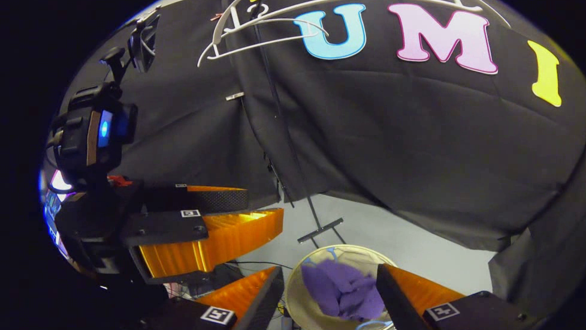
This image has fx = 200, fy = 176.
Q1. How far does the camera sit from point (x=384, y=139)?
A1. 609 millimetres

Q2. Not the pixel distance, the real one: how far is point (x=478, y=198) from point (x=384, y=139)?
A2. 433 millimetres

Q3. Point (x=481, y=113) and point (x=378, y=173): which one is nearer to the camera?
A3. Point (x=481, y=113)

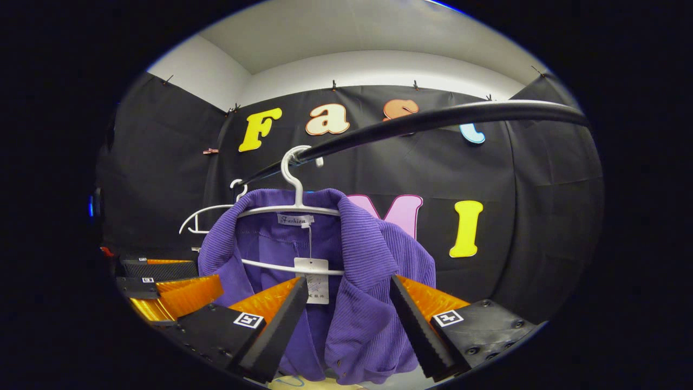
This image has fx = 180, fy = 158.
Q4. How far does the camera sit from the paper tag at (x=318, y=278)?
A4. 210 millimetres

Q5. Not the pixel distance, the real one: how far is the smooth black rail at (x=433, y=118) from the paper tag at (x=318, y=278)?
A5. 239 millimetres

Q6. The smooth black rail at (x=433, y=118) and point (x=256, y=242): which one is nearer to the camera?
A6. The smooth black rail at (x=433, y=118)

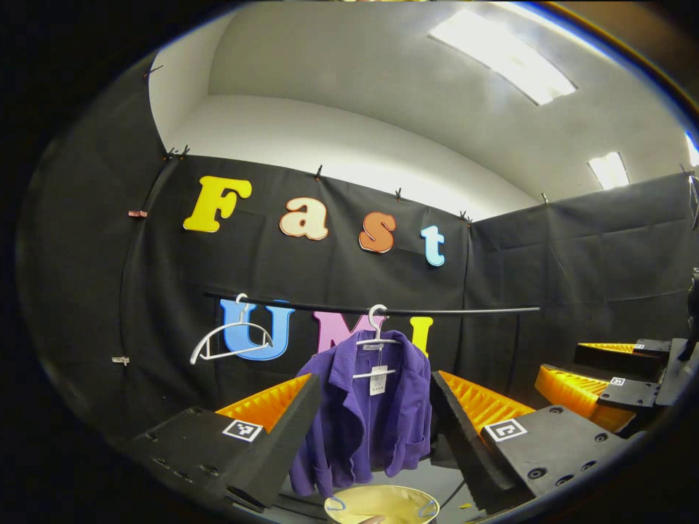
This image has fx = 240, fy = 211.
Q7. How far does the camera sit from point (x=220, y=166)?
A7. 1012 millimetres

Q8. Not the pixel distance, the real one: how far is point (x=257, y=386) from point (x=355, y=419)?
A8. 640 millimetres

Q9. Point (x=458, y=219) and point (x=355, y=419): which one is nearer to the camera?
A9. Point (x=355, y=419)

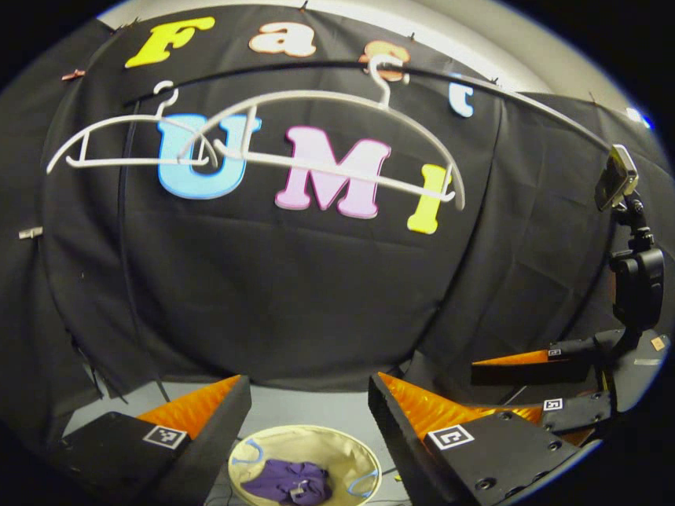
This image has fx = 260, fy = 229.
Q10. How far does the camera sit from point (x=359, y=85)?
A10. 671 millimetres

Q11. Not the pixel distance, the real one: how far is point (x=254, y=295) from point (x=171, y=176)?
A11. 520 millimetres

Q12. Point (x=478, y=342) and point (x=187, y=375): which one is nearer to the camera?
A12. Point (x=478, y=342)

